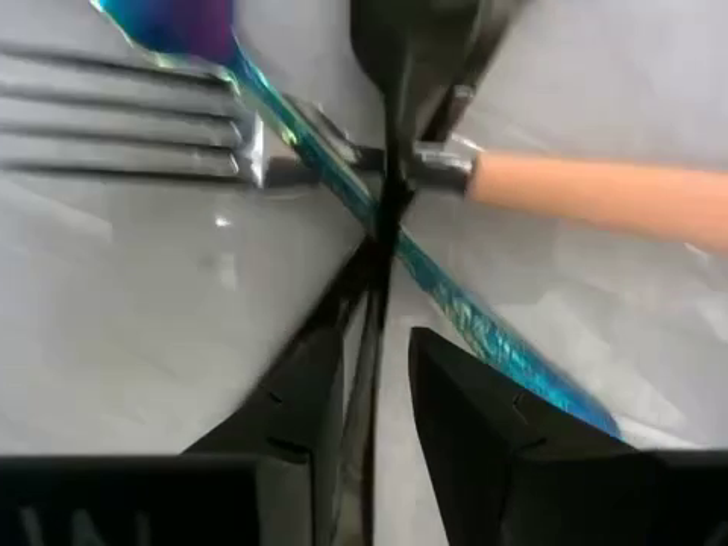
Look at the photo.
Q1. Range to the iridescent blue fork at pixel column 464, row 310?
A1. ~0.123 metres

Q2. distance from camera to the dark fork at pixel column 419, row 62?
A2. ~0.102 metres

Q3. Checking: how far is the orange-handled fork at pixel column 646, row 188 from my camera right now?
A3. ~0.110 metres

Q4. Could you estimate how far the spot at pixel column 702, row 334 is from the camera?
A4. ~0.137 metres

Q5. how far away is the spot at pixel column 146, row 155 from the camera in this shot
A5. ~0.111 metres

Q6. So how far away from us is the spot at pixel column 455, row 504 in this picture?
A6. ~0.083 metres

